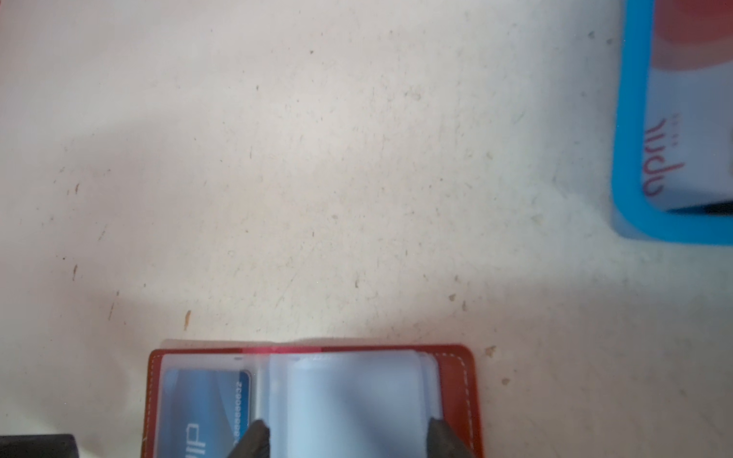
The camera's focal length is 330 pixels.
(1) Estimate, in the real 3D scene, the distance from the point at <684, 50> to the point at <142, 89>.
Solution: around 281 mm
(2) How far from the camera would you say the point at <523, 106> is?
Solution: around 124 mm
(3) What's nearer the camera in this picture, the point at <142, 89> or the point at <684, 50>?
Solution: the point at <684, 50>
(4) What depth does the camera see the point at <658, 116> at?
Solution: around 95 mm
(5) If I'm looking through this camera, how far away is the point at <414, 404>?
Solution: around 106 mm
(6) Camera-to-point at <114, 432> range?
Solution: around 164 mm
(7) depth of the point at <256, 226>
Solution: around 157 mm
